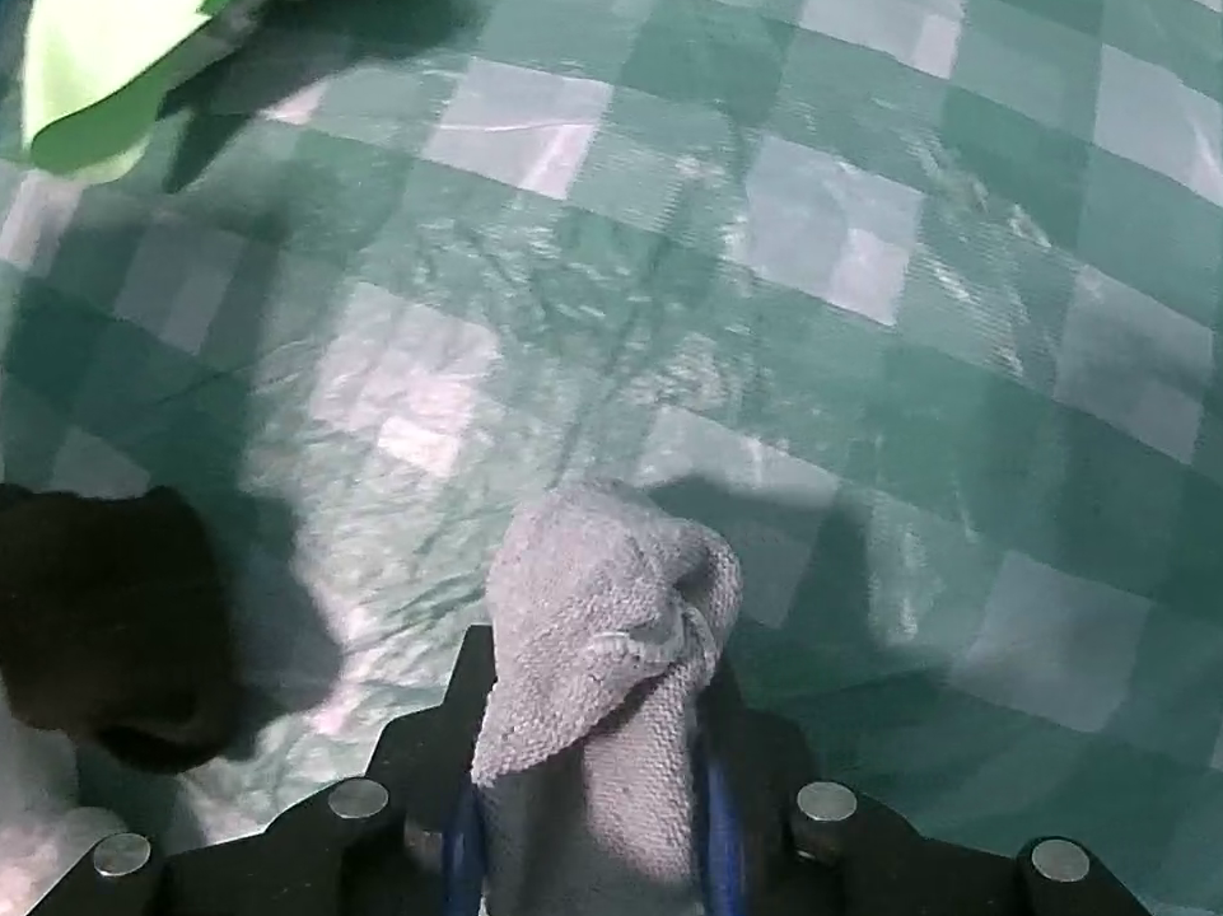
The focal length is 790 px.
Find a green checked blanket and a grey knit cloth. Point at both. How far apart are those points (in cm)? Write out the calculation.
Green checked blanket: at (1093, 370), depth ≈ 12.9 cm
Grey knit cloth: at (612, 599), depth ≈ 9.3 cm
Difference in the image plane ≈ 10.0 cm
Depth difference = 12.9 - 9.3 = 3.6 cm
Total distance = √(difference in the image plane² + depth difference²) = √(10.0² + 3.6²) = 10.6 cm
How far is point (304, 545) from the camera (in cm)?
15.5
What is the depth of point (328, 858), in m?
0.067
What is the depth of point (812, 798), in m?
0.077
